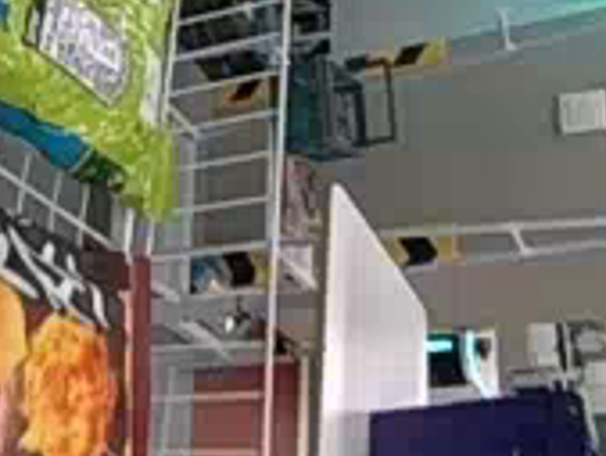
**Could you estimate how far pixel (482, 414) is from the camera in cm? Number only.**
110

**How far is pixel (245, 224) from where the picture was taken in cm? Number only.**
232

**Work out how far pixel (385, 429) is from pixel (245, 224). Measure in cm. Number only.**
123

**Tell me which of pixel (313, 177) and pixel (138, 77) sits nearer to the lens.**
pixel (138, 77)

